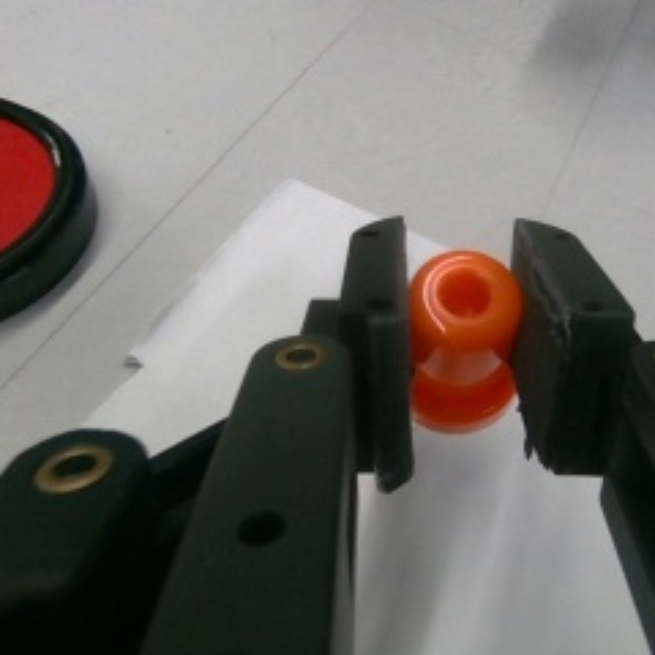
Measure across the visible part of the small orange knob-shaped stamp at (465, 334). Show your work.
True size ~ 3.1 cm
Edge pixels: (465, 252), (465, 429)
Size in pixels = 429 - 252 = 177 px
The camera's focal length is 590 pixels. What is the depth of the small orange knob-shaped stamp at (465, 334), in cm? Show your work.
Depth = focal length * true size / size in pixels = 590 * 3.1 / 177 = 10.3 cm
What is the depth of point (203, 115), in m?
0.179
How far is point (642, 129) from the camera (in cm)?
21.0
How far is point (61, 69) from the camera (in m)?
0.180
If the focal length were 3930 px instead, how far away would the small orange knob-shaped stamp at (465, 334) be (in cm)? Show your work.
Depth = focal length * true size / size in pixels = 3930 * 3.1 / 177 = 68.8 cm
